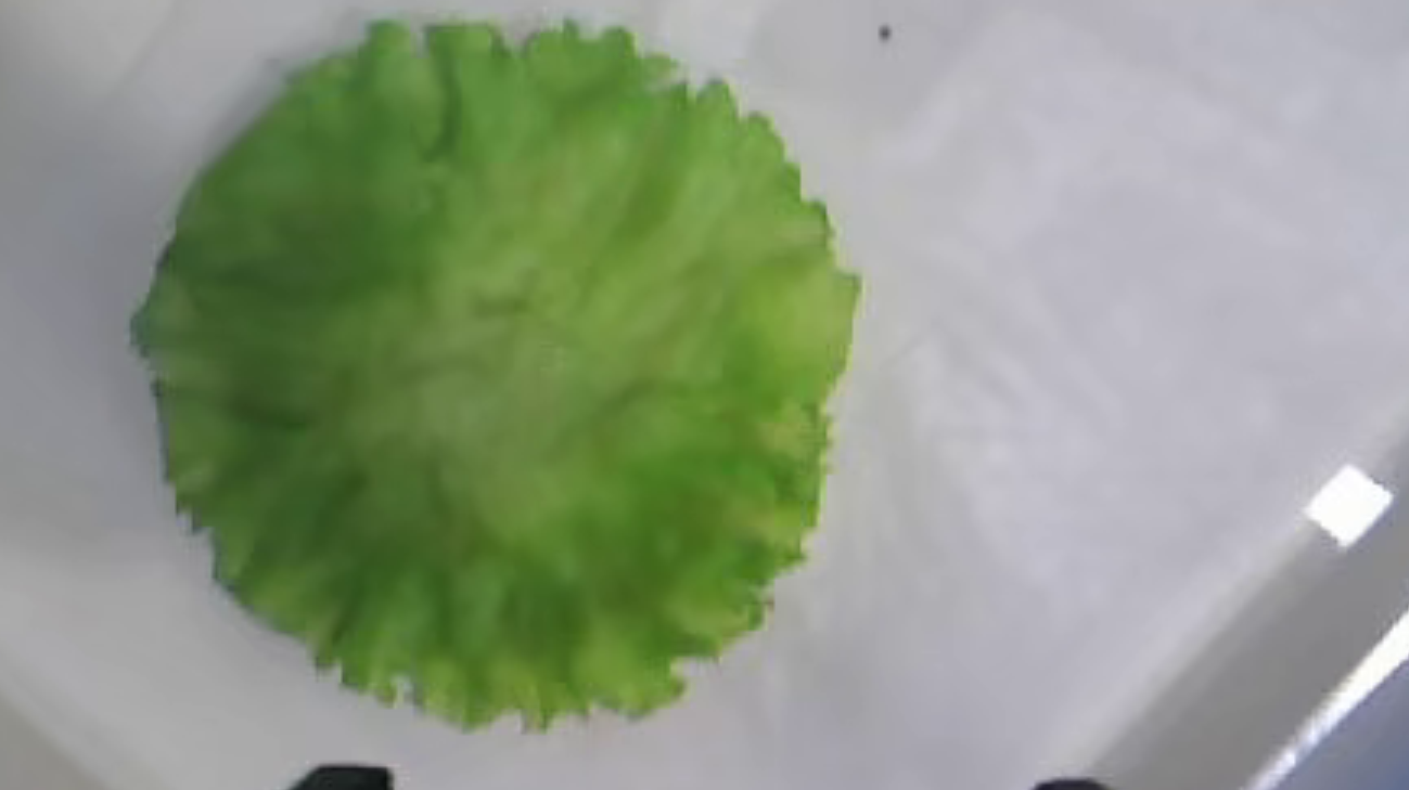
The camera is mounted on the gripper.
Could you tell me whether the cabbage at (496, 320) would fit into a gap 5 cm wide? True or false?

false

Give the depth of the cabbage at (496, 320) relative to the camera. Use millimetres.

approximately 263 mm

